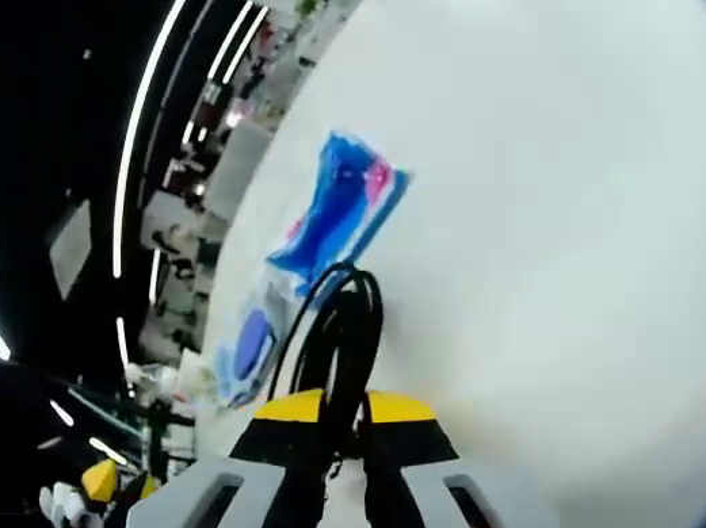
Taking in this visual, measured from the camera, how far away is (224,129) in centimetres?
289.0

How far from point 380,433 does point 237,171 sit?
1170mm

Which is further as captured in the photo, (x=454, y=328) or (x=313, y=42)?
(x=313, y=42)

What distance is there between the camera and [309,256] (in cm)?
23.1

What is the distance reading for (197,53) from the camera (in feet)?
11.898

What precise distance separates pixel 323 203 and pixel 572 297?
17.8cm

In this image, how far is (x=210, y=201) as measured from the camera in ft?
3.695

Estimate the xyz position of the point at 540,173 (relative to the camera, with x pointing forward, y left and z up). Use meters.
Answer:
(0.095, -0.077, 0.036)

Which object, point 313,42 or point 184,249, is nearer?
point 313,42

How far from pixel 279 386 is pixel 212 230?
290.1 cm

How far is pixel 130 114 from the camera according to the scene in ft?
8.927

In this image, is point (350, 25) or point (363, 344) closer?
point (363, 344)

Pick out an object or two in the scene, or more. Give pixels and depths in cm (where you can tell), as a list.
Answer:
- cable [343, 332]
- table [591, 217]
- packet [343, 207]: 21.4 cm

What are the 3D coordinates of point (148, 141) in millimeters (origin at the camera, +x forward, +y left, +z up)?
(3663, 3482, 2121)

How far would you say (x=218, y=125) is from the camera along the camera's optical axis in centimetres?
284.4

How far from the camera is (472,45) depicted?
14.6cm

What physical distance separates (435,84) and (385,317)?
0.167 m

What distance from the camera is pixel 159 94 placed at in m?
3.378
